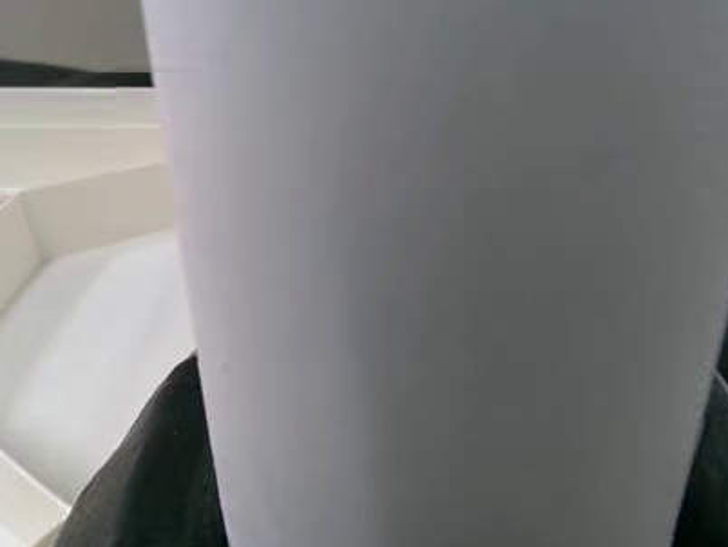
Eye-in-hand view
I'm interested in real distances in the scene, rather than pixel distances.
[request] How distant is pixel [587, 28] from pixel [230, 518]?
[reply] Going straight from pixel [230, 518] to pixel [587, 28] covers 4.5 cm.
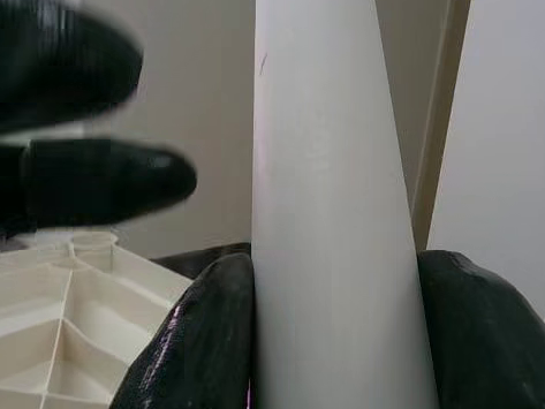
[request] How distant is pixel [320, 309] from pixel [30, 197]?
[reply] Going straight from pixel [30, 197] to pixel [320, 309] covers 10.2 cm.
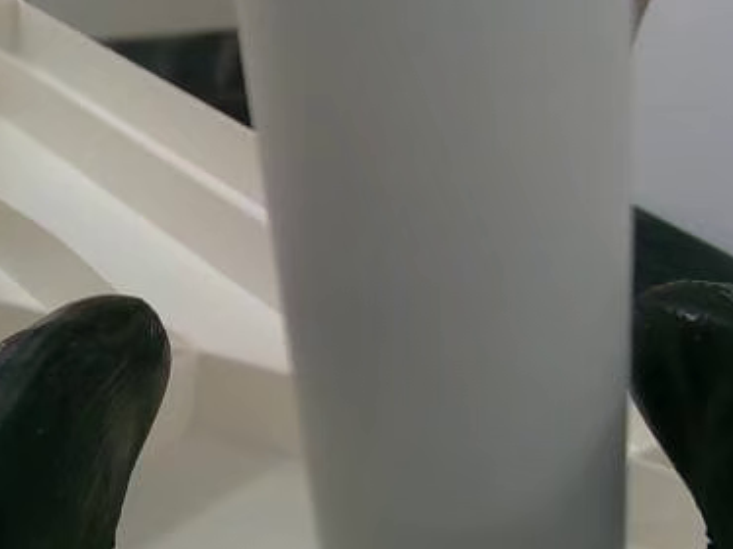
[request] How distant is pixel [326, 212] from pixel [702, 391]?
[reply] Going straight from pixel [702, 391] to pixel [326, 212] covers 4.1 cm.
